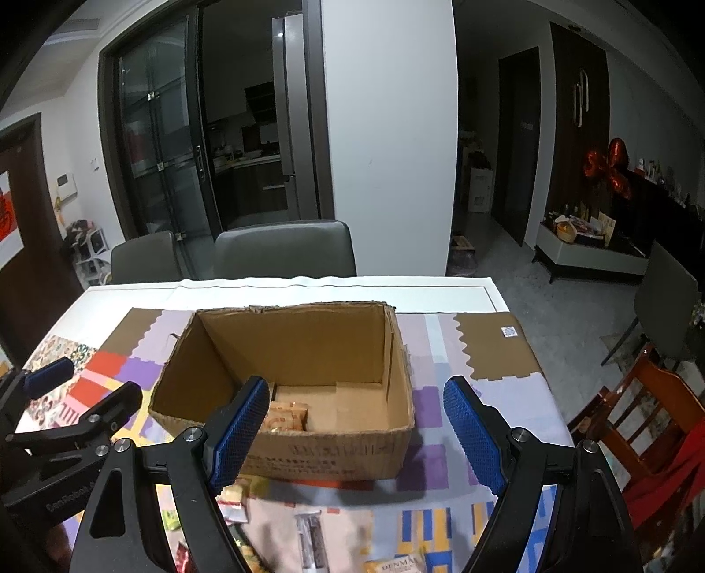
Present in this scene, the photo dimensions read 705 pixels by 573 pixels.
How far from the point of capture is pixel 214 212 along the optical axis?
1.405 meters

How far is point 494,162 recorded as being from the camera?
2719mm

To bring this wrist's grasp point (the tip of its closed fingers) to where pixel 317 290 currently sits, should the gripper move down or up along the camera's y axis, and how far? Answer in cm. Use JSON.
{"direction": "up", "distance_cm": 6.4}

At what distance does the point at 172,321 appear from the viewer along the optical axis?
524mm

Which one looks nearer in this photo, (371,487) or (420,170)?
(371,487)

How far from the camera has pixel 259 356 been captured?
334mm

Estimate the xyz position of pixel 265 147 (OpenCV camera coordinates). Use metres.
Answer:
(-1.213, -2.072, 3.039)

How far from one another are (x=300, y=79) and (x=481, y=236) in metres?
2.275

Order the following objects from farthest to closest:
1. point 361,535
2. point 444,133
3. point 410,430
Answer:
1. point 444,133
2. point 361,535
3. point 410,430

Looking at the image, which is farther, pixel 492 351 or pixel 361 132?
pixel 361 132

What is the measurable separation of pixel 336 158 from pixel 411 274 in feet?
2.446

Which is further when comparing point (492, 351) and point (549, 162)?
point (549, 162)

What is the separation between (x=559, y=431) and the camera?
0.276m

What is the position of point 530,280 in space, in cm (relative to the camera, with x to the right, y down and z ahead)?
(142.0, -18.3, 189.0)

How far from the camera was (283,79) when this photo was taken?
1071 millimetres

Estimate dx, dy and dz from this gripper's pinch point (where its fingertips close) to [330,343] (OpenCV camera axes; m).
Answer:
(-0.033, 0.011, 0.191)

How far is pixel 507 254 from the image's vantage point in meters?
2.250

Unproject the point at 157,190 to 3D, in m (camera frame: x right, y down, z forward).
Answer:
(-1.315, -0.749, 1.326)

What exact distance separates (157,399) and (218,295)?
445mm

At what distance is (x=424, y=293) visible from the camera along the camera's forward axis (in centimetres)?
56.3

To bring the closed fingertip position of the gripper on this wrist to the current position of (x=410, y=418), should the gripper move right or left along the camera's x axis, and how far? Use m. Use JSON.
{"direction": "right", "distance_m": 0.038}

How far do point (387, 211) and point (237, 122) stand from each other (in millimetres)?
3108

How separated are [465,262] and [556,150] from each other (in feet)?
4.454

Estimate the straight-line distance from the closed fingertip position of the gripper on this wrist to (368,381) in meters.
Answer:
0.251

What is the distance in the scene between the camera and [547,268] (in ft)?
6.609

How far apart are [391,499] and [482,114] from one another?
394.2 centimetres

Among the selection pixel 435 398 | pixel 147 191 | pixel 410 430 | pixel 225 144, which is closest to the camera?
pixel 410 430
